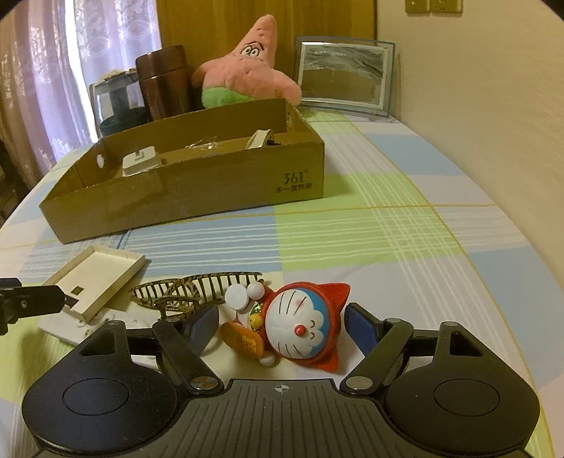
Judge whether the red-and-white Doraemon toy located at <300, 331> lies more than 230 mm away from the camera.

no

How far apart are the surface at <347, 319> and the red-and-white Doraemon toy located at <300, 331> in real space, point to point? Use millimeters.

about 28 mm

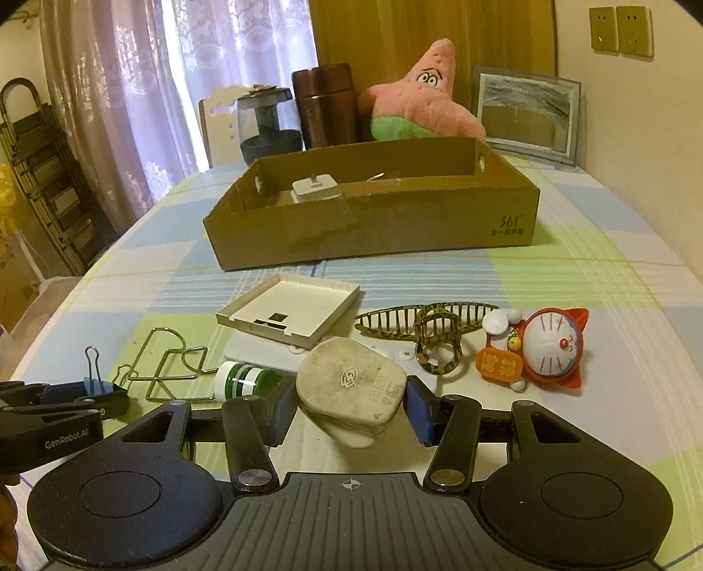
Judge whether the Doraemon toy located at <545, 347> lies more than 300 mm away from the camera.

no

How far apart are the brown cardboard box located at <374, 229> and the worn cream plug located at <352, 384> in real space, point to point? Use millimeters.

about 202 mm

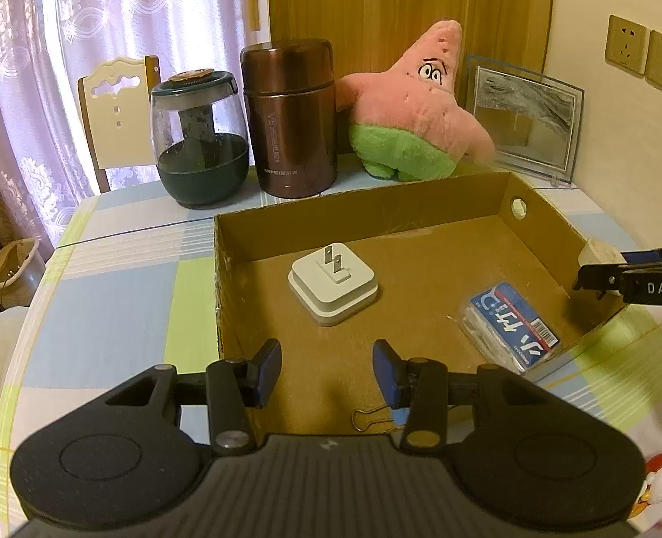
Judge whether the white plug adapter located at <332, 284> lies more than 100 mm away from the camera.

yes

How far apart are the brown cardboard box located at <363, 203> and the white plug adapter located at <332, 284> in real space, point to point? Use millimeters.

about 95 mm

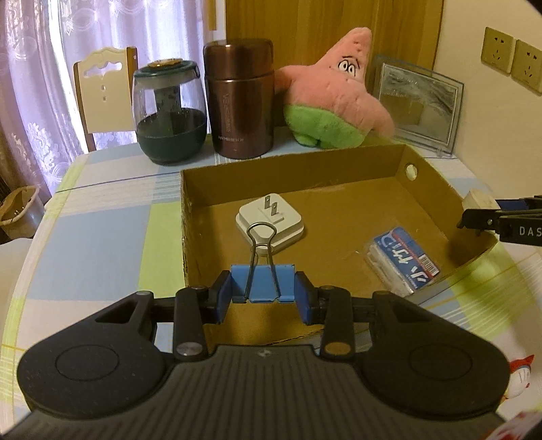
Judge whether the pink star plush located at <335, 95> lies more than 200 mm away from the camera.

yes

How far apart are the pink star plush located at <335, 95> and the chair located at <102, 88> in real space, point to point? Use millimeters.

about 995 mm

